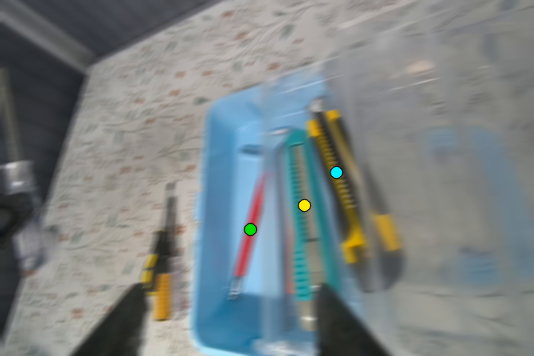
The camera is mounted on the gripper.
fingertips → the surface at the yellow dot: 15.5 cm
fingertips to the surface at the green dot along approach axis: 19.2 cm
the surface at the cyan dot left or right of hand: Right
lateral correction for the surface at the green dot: Right: 2.7 cm
